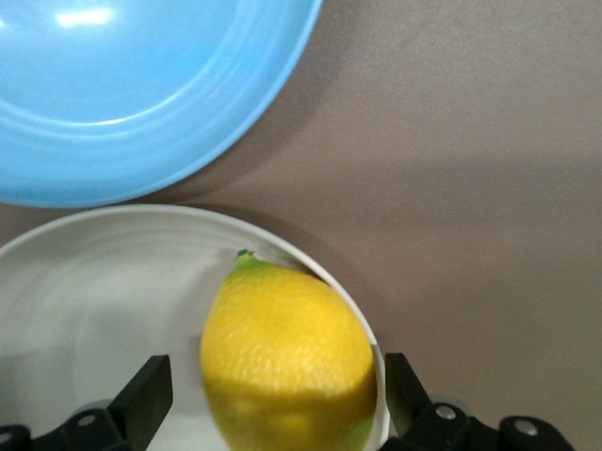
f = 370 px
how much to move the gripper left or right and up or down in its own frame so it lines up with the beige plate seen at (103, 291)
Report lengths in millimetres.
left by 84 mm / up by 28 mm
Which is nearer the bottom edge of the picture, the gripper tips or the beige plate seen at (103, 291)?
the gripper tips
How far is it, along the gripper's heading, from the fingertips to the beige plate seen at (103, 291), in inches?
0.5 in
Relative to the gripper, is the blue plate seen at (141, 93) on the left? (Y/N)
Y
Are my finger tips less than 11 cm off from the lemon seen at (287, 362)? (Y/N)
Y
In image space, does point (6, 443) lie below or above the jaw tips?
below
